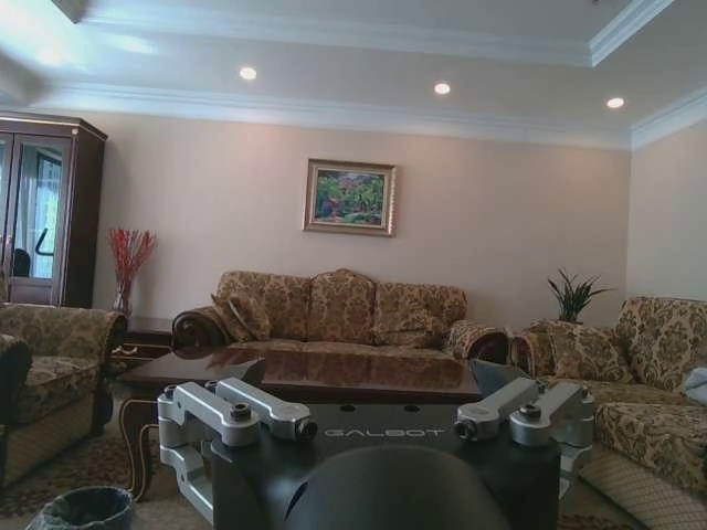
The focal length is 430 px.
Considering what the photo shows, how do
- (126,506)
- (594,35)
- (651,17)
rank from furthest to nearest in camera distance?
1. (594,35)
2. (651,17)
3. (126,506)

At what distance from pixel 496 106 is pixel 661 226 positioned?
5.609 ft

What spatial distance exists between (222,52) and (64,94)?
5.761 ft

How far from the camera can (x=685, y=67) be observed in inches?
115.36

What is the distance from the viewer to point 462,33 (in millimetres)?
2895

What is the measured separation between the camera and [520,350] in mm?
2775

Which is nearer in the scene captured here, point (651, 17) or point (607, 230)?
point (651, 17)

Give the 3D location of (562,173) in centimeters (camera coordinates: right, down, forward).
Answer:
(199.5, -87.1, 396.5)

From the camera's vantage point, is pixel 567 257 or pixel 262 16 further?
pixel 567 257

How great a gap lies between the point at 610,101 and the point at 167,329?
3899mm

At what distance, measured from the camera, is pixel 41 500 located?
167.9 centimetres

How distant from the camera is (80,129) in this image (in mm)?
3399

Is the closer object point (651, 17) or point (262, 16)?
point (651, 17)

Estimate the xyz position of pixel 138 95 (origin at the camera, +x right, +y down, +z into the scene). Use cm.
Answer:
(-184.7, -153.4, 381.0)

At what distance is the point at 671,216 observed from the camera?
3479 millimetres

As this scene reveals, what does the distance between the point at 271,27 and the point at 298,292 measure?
192.7 centimetres

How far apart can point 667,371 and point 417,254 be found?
2049 millimetres

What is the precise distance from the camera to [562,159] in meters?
3.97

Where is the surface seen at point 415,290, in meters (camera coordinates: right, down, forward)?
(0.568, 0.189, 3.565)

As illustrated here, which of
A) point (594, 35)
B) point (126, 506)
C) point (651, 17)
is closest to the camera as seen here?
point (126, 506)

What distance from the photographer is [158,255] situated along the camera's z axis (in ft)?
12.43

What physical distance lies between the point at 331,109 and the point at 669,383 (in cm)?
318.9

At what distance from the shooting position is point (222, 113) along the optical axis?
3.86m
